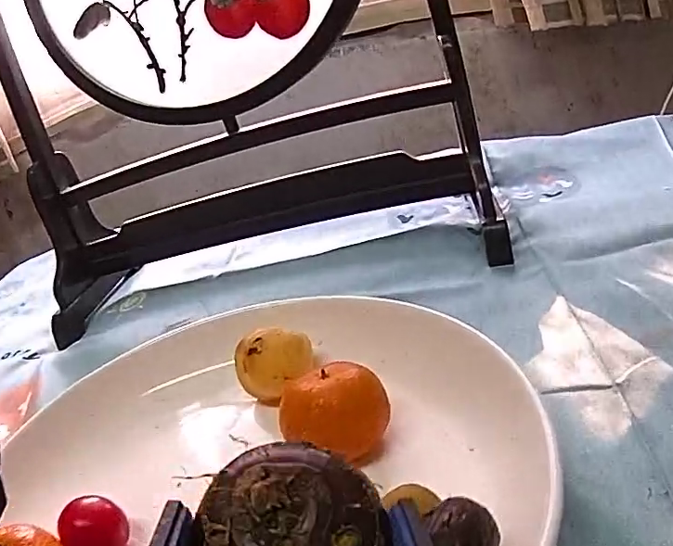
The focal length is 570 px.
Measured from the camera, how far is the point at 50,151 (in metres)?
0.449

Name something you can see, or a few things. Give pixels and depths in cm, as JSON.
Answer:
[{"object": "cherry tomato", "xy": [94, 527], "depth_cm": 19.0}]

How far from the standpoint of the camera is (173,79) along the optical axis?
1.375ft

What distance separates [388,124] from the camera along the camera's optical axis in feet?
3.349

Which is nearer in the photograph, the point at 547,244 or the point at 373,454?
the point at 373,454

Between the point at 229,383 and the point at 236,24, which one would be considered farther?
the point at 236,24

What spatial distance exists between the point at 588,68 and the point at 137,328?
89.8 centimetres

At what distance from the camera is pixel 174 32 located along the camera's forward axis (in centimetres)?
39.8

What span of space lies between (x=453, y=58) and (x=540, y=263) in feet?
0.496

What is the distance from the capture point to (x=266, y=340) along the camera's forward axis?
263 millimetres

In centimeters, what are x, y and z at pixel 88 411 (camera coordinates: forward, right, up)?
(27.8, -13.3, -7.1)

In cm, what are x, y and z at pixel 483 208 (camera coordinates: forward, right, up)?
(37.7, 9.9, 4.6)

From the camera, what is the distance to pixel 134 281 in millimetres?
514

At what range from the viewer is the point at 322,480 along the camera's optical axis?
0.362 feet

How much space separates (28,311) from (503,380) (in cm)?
49.1

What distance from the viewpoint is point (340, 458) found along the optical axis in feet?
0.382

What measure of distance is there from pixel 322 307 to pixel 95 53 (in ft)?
1.015

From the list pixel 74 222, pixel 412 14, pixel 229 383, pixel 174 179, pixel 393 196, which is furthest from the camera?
pixel 174 179
